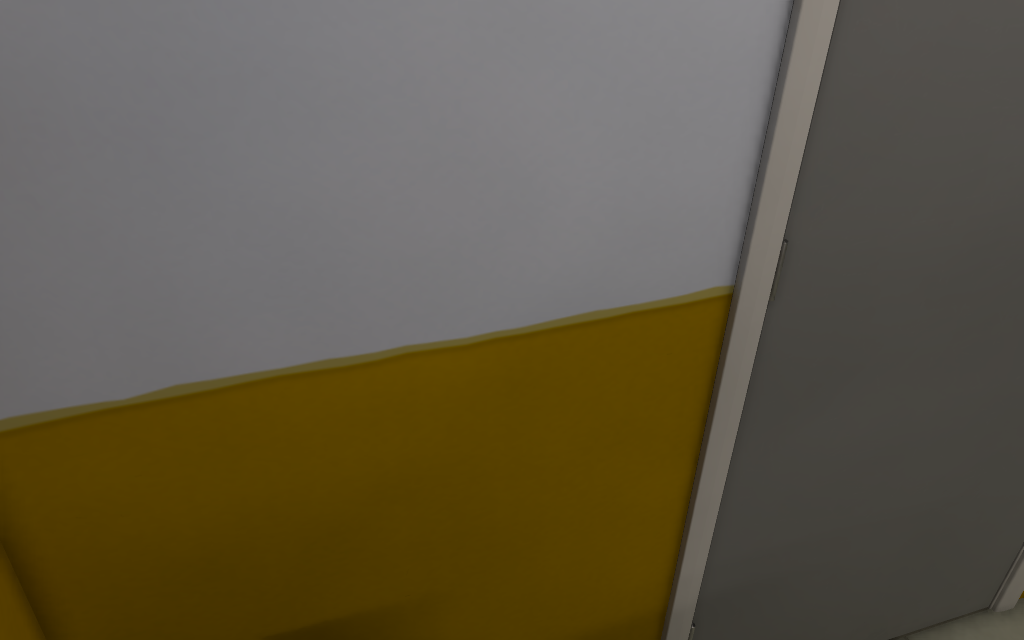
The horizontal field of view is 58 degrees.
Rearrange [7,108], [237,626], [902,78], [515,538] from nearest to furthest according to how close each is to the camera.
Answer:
[7,108] < [902,78] < [237,626] < [515,538]

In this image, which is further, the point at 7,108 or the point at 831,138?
the point at 831,138

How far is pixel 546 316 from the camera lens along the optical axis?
3.607ft

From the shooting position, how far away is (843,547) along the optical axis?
1.658m

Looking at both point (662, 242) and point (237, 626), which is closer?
point (662, 242)

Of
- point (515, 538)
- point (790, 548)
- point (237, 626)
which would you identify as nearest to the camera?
point (237, 626)

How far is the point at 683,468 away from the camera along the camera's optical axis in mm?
1363

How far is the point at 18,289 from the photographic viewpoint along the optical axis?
861 millimetres

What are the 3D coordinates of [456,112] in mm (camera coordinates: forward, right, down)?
(905, -55, -205)

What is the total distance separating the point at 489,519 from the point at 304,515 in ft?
0.865

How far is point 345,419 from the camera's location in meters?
1.088

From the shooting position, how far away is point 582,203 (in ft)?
3.348

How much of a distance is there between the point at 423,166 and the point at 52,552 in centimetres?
62.4

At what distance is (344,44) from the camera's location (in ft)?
2.722

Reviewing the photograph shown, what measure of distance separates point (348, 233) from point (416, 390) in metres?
0.239

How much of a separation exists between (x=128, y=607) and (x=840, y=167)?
3.398 ft

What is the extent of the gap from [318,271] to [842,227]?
66.9cm

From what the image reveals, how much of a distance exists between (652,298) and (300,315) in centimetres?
43.1

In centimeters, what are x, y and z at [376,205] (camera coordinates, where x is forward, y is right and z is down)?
(93.6, -13.8, -11.7)

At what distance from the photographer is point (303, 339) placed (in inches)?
39.43

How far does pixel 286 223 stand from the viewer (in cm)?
91.4

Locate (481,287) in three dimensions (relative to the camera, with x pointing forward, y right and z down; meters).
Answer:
(1.041, -0.035, -0.037)

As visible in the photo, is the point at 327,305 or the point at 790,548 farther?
the point at 790,548
